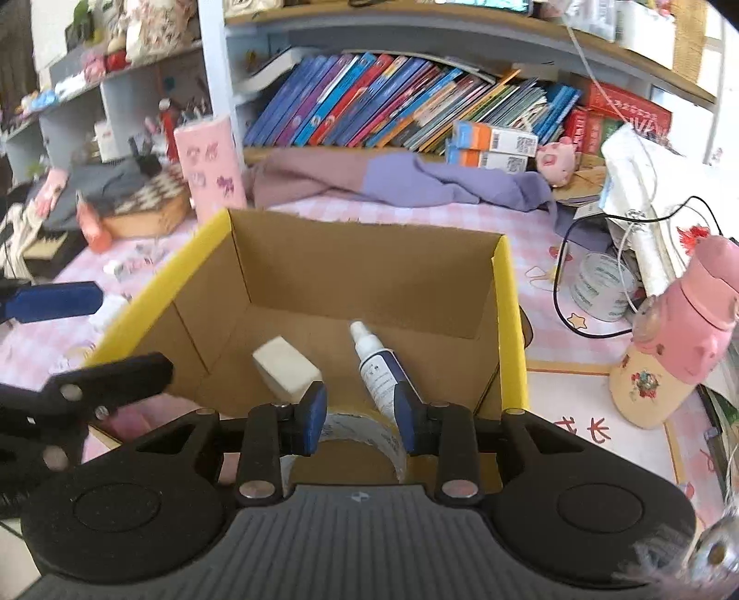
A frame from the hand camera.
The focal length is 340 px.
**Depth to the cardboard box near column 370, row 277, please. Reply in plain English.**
It's about 295 millimeters away.

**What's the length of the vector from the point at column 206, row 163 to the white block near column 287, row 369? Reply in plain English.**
approx 346 millimeters

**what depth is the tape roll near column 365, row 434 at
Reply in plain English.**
Depth: 241 millimeters.

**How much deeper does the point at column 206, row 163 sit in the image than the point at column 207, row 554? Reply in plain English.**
Roughly 387 millimeters.

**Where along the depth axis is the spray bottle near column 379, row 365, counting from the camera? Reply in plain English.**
It's roughly 260 millimeters from the lens.

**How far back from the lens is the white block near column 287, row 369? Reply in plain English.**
Approximately 249 millimeters.

